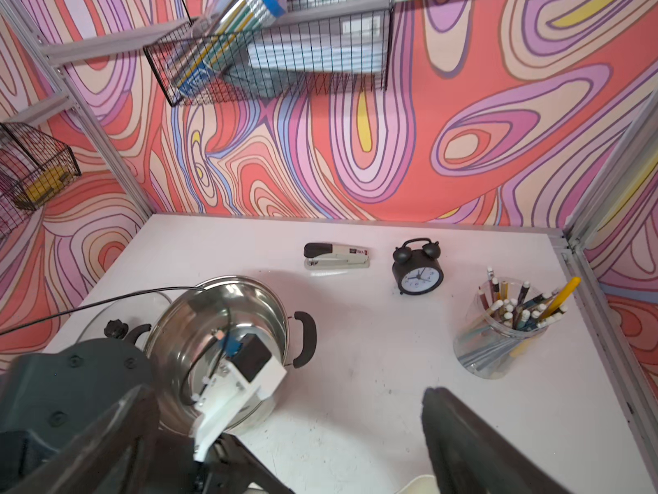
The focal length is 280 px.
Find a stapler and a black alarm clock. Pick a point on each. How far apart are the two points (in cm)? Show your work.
Stapler: pixel (325, 256), depth ≈ 63.5 cm
Black alarm clock: pixel (419, 275), depth ≈ 53.4 cm
Offset in the image plane ≈ 17.2 cm
Depth offset = 63.5 - 53.4 = 10.1 cm
Total distance = sqrt(offset in the image plane^2 + depth offset^2) = sqrt(17.2^2 + 10.1^2) = 19.9 cm
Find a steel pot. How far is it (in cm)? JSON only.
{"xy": [238, 304], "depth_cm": 56.6}
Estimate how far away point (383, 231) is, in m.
0.71
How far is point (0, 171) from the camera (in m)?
0.57
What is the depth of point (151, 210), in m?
0.98
